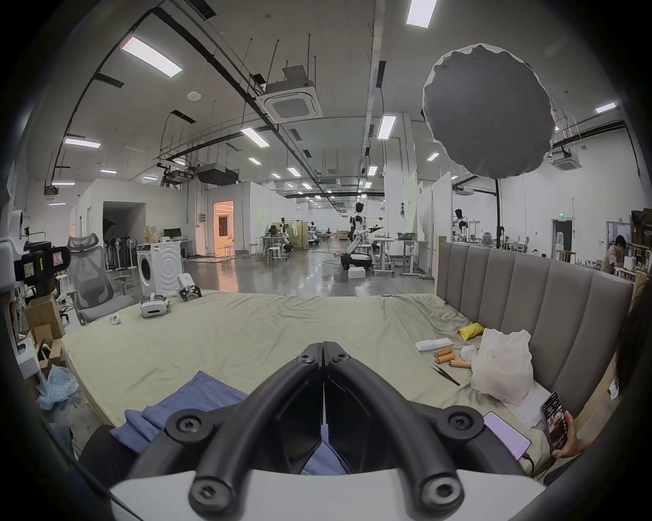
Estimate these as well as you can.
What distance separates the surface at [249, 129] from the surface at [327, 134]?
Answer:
Around 4.12 m
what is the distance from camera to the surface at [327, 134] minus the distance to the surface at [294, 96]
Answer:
Around 4.23 m
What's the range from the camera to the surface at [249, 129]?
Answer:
Around 3.64 m
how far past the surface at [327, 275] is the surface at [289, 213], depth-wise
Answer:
Around 3.64 m
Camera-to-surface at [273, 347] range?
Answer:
Around 0.65 m
